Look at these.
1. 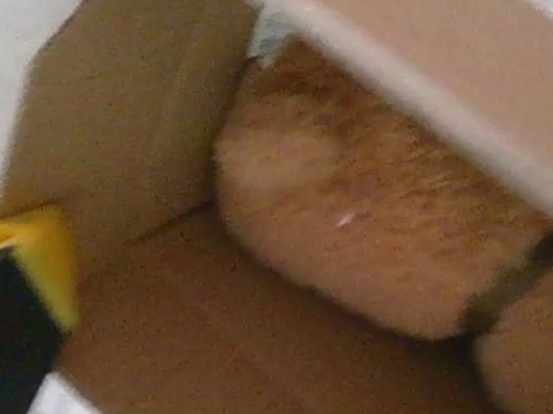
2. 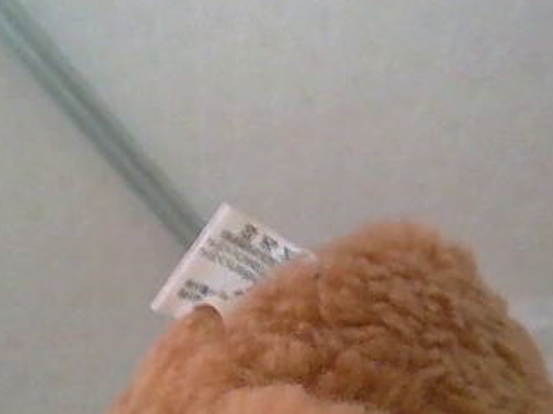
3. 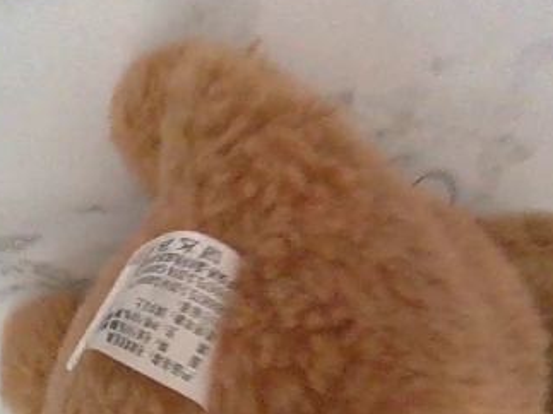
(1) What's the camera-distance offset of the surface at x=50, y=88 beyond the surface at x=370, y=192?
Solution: 58mm
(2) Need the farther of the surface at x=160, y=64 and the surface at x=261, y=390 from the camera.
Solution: the surface at x=160, y=64
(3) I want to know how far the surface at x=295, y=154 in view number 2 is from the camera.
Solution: 781mm
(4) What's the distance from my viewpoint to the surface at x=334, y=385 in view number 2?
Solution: 103mm
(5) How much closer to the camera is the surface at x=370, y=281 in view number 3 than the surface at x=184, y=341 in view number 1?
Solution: 118mm
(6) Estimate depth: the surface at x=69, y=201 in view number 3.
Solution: 211mm
